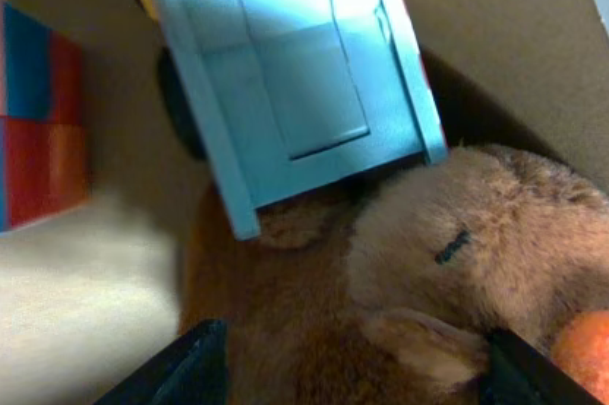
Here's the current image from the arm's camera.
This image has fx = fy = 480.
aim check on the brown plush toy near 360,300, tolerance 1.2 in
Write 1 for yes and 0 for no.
1
